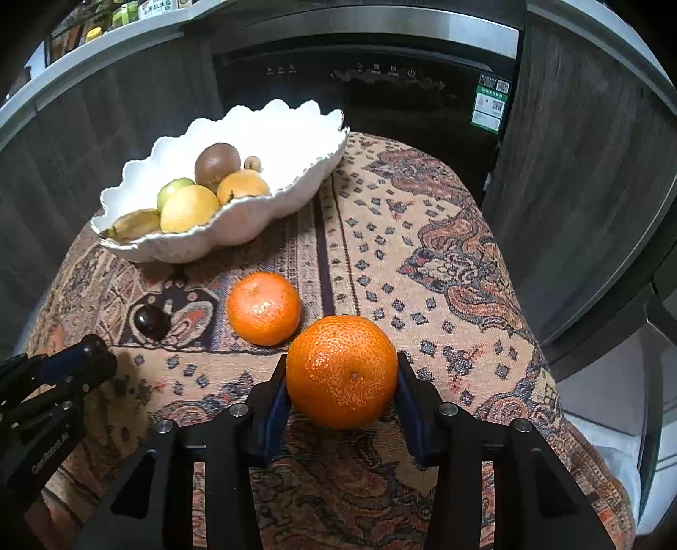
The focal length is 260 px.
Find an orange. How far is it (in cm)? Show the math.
Location: (342, 363)
Opposite edges: (286, 372), (397, 372)
Apparent size = 397 − 286 = 111 px
True size ≈ 4.2 cm
Distance = focal length × true size / apparent size = 260 × 4.2 / 111 = 9.8 cm
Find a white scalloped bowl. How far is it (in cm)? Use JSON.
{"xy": [299, 146], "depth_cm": 27.5}
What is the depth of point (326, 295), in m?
0.183
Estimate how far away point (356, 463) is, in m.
0.118
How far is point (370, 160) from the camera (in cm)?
29.5
